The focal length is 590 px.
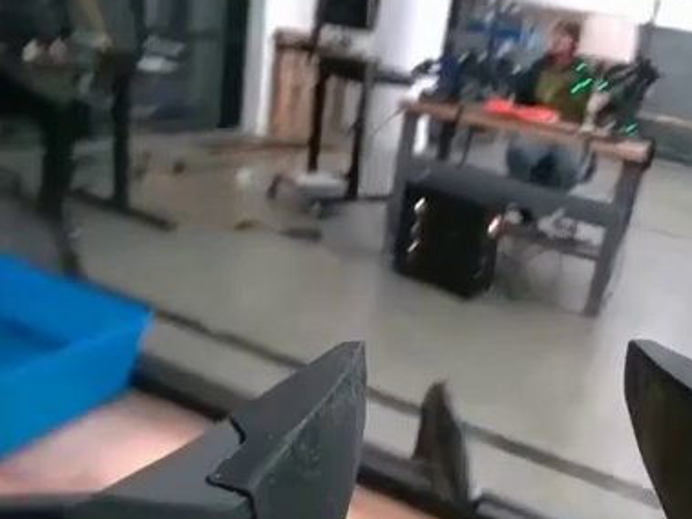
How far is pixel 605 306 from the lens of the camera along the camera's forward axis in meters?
2.888

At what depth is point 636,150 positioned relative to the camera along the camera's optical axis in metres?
2.607

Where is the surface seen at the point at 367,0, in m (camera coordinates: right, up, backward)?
(0.128, 1.425, -3.292)

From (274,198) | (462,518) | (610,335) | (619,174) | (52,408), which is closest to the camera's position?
(462,518)

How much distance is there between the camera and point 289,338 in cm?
226.2

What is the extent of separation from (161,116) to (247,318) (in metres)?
2.753

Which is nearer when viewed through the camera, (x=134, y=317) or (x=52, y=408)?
(x=52, y=408)

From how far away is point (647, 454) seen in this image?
3.55 inches

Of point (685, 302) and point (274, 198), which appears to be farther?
point (274, 198)

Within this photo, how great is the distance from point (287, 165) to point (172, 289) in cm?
229.7

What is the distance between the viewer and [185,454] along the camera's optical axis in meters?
0.070

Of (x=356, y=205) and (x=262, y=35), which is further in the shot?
(x=262, y=35)

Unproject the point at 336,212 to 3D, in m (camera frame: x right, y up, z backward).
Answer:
(-0.043, 0.298, -3.872)

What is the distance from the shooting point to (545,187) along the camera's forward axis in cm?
285.5

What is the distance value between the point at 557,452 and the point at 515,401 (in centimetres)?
28.4

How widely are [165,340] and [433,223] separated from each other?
4.427 ft

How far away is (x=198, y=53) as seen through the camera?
4663 millimetres

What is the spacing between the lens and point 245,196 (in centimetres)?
397.6

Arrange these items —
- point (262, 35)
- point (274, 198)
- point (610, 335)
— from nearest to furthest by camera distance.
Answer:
point (610, 335) < point (274, 198) < point (262, 35)

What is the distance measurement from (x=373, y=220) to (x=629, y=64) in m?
1.768

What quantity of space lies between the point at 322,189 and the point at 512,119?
1.437 metres

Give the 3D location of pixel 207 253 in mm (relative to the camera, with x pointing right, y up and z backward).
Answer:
(-650, 31, -3007)

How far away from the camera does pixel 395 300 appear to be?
2.692 metres
